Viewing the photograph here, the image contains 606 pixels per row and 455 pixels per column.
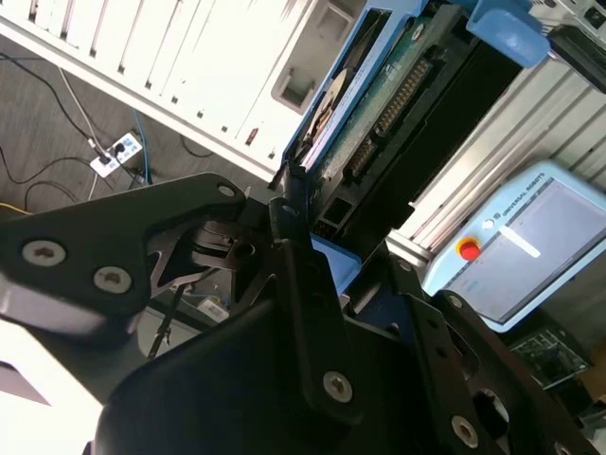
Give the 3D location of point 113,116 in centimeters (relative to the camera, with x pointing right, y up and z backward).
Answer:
(-70.7, 41.2, -140.3)

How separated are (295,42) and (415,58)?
16.81 inches

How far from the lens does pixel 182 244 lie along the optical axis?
102 millimetres

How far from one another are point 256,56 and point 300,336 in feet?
1.649

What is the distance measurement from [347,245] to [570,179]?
564mm

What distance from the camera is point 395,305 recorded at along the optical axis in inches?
4.20

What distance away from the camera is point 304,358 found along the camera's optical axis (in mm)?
67

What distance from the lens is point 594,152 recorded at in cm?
55.7

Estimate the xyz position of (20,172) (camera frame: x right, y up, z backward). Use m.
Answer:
(-1.161, 0.222, -1.535)

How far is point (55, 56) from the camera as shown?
50.8 centimetres

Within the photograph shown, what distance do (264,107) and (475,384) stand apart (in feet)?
1.639

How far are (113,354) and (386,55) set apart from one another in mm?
121

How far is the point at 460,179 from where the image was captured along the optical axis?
589 millimetres

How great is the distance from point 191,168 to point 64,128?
50.0 cm

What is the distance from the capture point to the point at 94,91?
4.453 ft

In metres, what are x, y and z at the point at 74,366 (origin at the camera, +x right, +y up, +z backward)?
(-0.038, -0.023, -0.061)

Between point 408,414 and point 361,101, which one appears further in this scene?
point 361,101

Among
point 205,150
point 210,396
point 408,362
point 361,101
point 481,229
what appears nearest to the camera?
point 210,396

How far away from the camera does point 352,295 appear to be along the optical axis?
0.428 ft

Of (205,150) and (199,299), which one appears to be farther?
(199,299)

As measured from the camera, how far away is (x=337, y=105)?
16.3 cm

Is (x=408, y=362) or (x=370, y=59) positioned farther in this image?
(x=370, y=59)

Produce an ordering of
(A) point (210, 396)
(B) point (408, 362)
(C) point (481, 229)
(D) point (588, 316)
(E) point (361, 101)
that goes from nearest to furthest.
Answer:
(A) point (210, 396)
(B) point (408, 362)
(E) point (361, 101)
(C) point (481, 229)
(D) point (588, 316)
